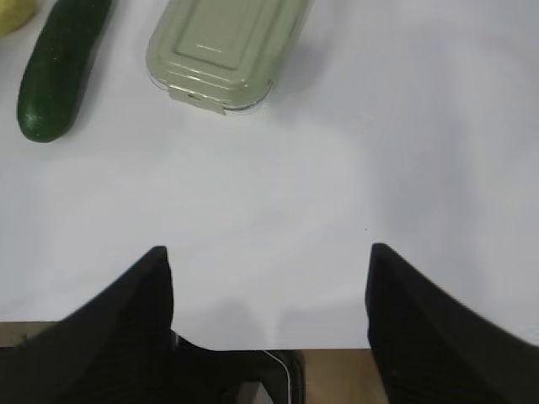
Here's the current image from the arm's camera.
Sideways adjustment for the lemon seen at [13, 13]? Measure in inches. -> Maybe 9.0 in to the left.
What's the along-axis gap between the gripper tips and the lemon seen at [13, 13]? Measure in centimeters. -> Approx. 32.2 cm.
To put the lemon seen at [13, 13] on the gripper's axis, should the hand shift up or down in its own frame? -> Move the gripper up.
